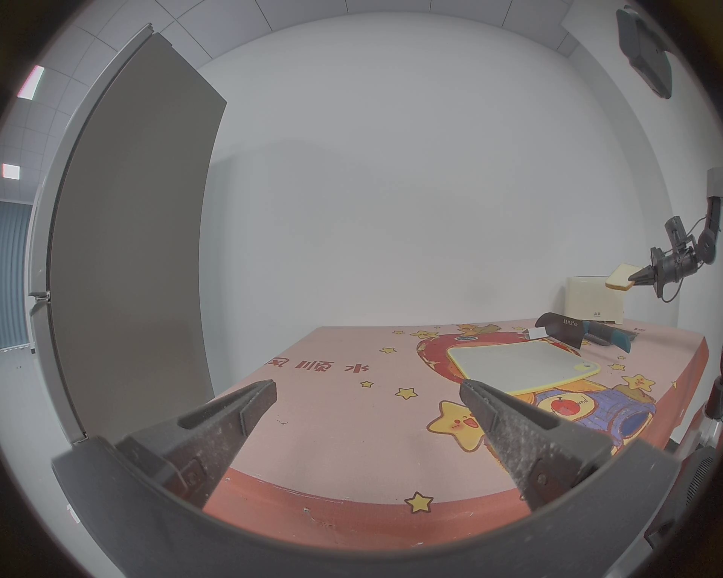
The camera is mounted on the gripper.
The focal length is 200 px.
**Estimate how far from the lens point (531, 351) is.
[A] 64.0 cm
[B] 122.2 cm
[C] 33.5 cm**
[C]

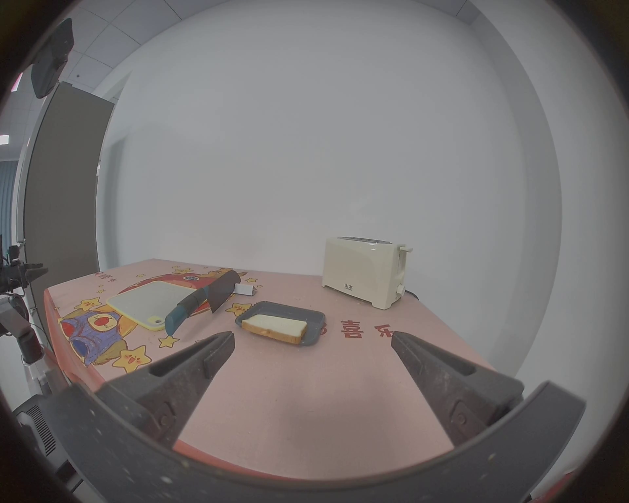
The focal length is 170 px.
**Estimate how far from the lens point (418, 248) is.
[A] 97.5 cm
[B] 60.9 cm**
[B]

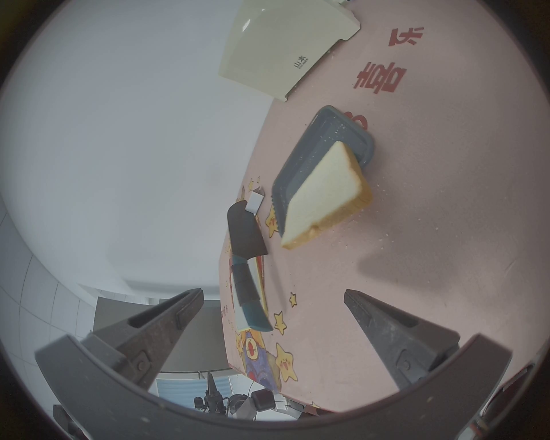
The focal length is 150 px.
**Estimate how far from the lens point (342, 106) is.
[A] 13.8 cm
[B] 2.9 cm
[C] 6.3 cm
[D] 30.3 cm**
[A]

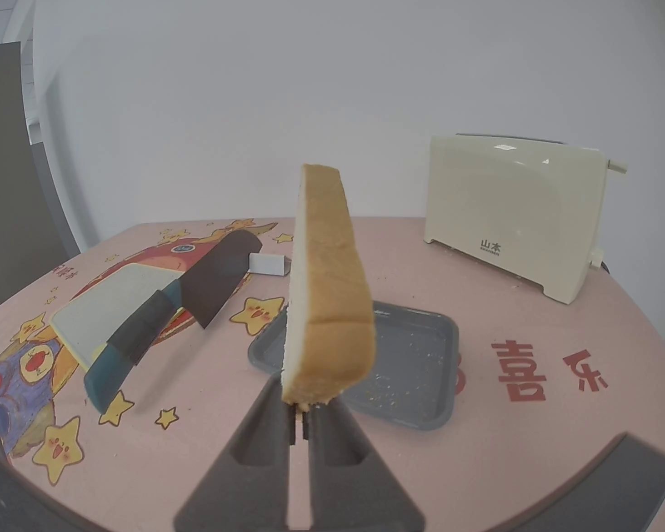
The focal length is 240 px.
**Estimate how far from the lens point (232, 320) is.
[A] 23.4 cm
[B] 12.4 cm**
[A]

